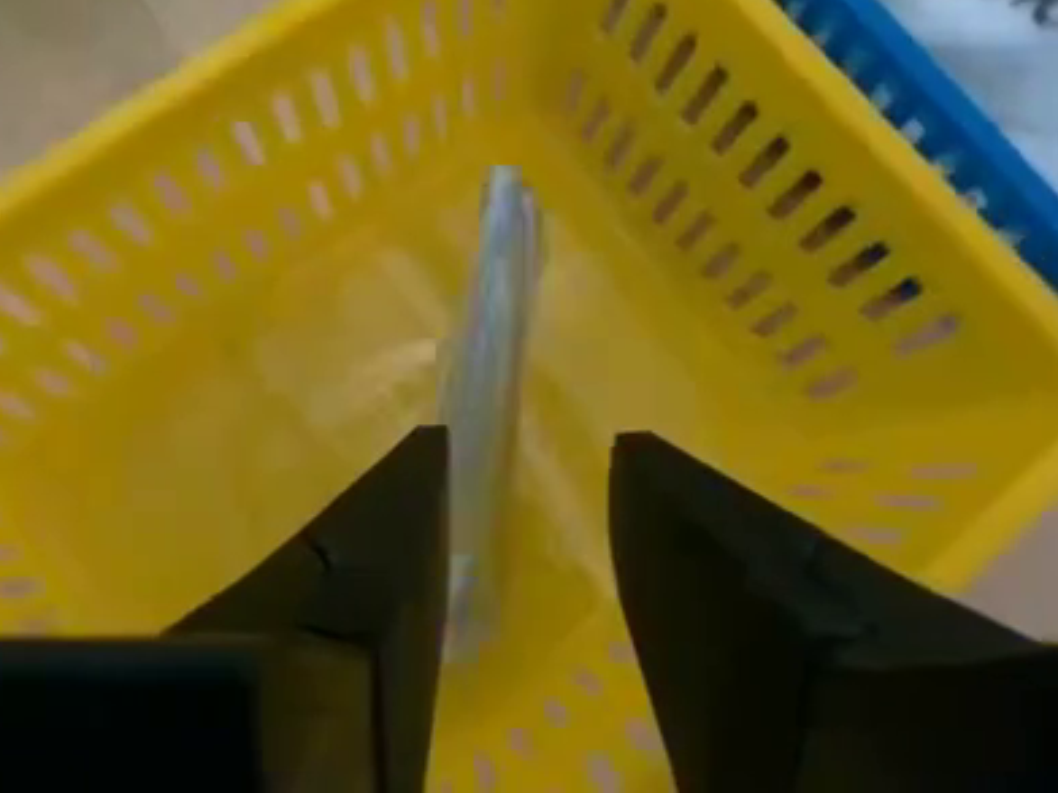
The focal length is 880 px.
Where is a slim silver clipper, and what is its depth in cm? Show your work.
Position in the image: (491, 361)
Endpoints: (440, 412), (515, 423)
Size in the image = √((515 - 440)² + (423 - 412)²) = 76 px
Actual size ≈ 1.4 cm
Distance = focal length · actual size / size in the image = 880 · 1.4 / 76 = 16.2 cm
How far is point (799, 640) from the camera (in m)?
0.06
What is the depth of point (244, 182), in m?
0.14
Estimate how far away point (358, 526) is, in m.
0.08
